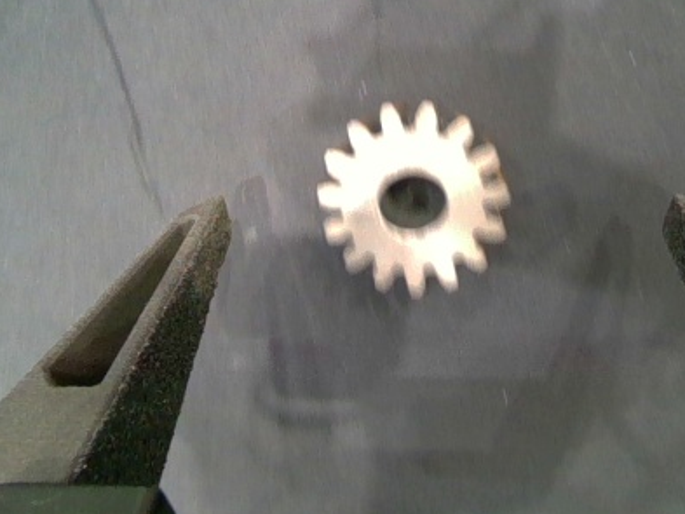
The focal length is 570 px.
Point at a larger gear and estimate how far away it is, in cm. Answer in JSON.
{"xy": [415, 197], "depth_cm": 13.5}
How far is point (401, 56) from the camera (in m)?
0.139
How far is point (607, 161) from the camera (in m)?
0.142
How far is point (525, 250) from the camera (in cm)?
15.2
